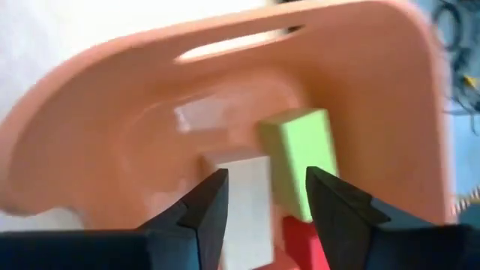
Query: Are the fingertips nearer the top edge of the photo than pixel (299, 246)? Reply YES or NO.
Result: YES.
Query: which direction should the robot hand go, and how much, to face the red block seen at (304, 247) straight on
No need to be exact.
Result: Right by 3 centimeters, down by 6 centimeters.
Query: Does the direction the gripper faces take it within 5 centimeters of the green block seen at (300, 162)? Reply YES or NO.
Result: YES.
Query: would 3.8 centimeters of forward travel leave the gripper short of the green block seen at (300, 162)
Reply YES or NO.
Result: NO.
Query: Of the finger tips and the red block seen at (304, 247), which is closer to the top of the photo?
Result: The finger tips are closer to the top edge than the red block seen at (304, 247).
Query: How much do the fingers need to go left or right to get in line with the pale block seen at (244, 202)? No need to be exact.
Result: Left by 1 centimeter.
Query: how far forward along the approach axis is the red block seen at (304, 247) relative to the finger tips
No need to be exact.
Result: 2 centimeters.
